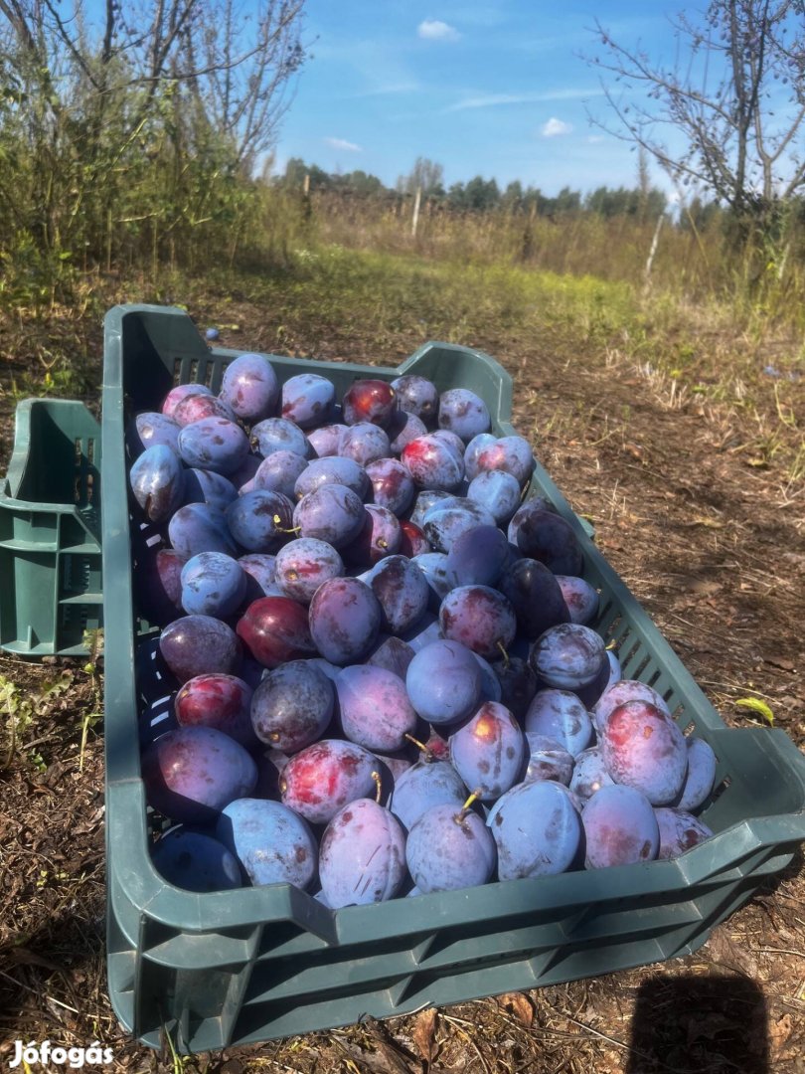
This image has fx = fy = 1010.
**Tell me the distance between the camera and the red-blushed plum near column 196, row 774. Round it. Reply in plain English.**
The red-blushed plum near column 196, row 774 sits about 18 inches away.

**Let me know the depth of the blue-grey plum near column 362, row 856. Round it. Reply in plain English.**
It's roughly 17 inches from the lens.

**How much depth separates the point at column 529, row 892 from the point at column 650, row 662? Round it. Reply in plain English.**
My estimate is 7 inches.

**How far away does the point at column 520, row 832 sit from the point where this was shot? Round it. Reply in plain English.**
Depth: 18 inches.

